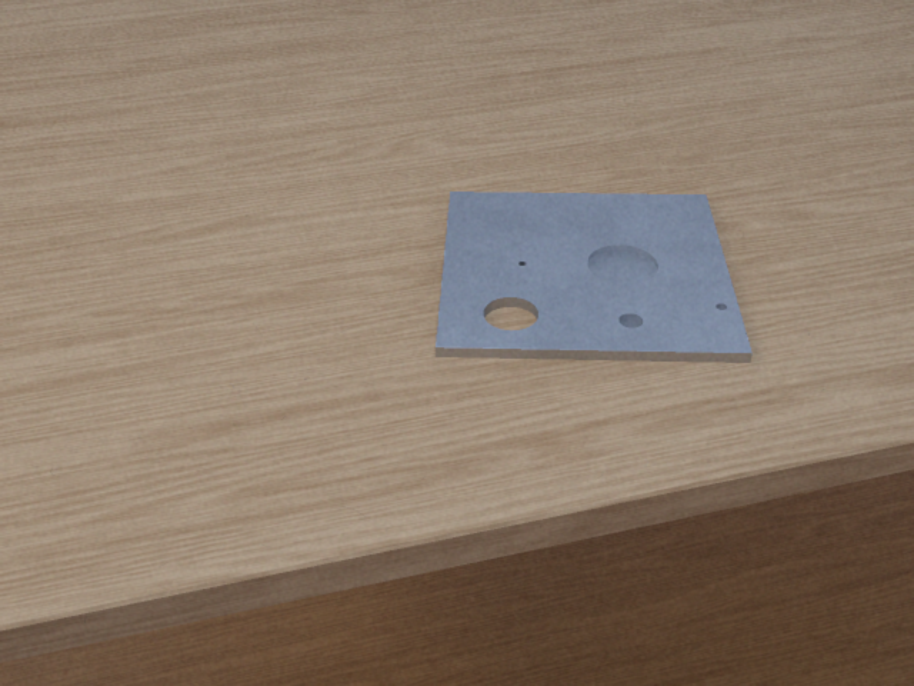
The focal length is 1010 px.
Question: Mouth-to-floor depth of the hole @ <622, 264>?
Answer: ~0.5 centimeters

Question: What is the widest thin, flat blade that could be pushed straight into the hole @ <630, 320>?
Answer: ~1.7 centimeters

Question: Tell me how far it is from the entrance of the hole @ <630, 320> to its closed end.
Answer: ~0.6 centimeters

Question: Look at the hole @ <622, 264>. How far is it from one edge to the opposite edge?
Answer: ~5.3 centimeters

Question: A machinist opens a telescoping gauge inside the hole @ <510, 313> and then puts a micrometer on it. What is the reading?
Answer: ~3.9 centimeters

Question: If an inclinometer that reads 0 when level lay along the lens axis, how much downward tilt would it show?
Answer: ~39 deg

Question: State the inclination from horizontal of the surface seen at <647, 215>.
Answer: ~0 deg

